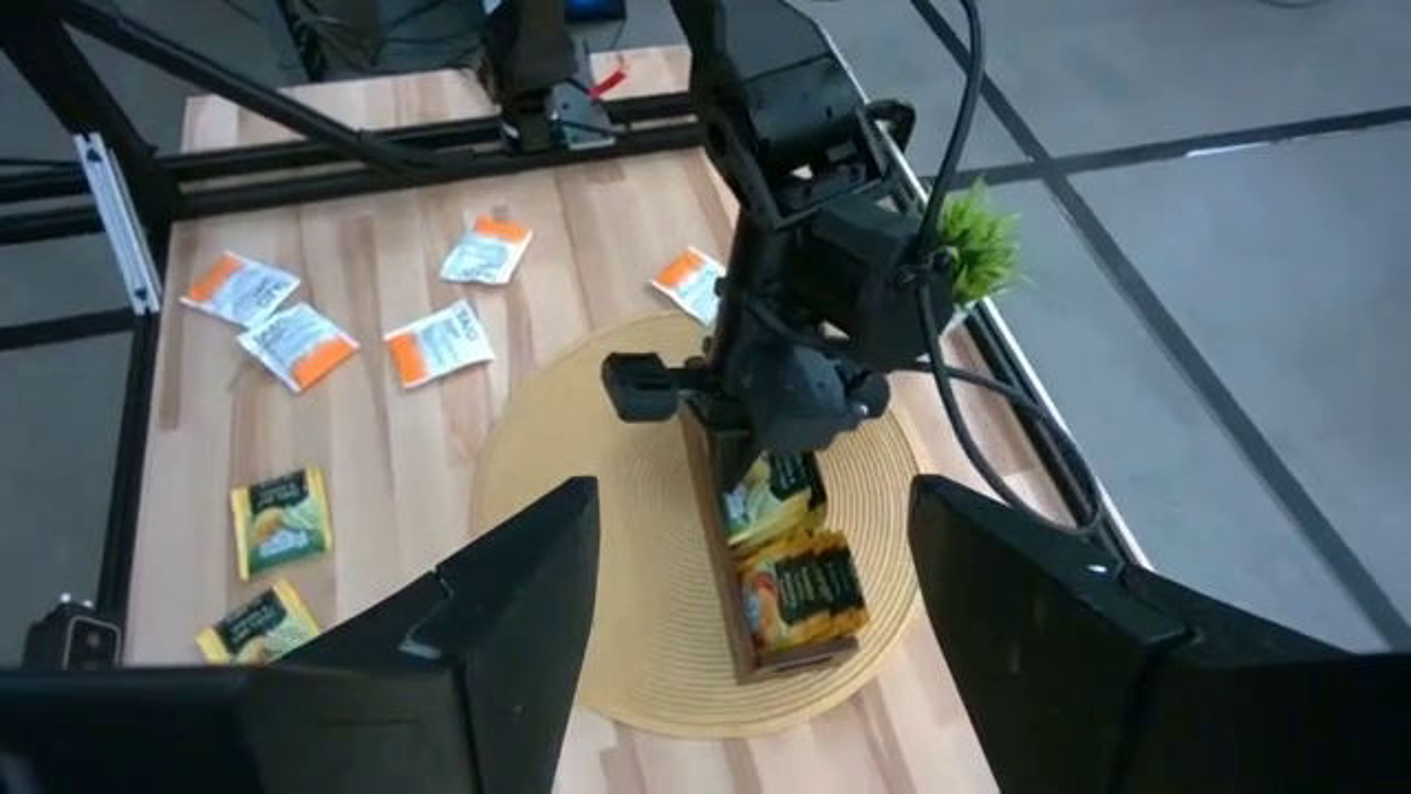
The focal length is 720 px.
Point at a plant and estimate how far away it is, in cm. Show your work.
Location: (977, 230)
Edges: (979, 181), (979, 298)
Span in the image = 298 − 181 = 117 px
True span ≈ 9.2 cm
Depth = focal length × true span ÷ span in the image = 720 × 9.2 ÷ 117 = 56.6 cm
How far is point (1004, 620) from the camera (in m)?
0.084
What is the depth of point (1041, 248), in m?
1.944
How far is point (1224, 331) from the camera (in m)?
1.845
